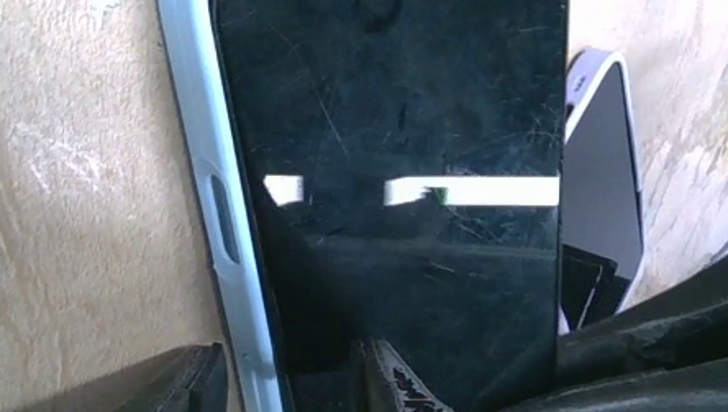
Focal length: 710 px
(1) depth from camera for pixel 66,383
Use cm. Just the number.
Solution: 12.2
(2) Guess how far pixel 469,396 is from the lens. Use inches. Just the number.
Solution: 6.7
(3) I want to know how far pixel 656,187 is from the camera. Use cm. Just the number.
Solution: 37.6
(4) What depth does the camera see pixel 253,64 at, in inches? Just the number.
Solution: 4.7
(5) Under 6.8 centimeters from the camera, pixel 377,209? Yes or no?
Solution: No.
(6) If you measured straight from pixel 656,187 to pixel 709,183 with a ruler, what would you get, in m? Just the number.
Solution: 0.115
